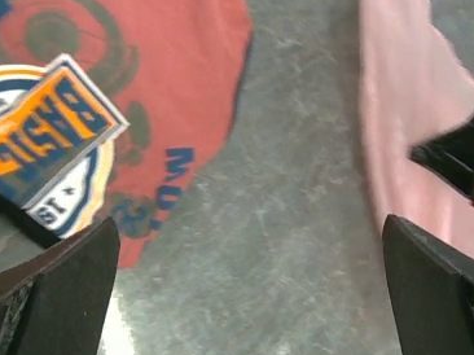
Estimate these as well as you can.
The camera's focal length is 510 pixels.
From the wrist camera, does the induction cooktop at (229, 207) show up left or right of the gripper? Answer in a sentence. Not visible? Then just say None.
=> None
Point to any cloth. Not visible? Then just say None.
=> (66, 21)
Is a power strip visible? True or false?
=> false
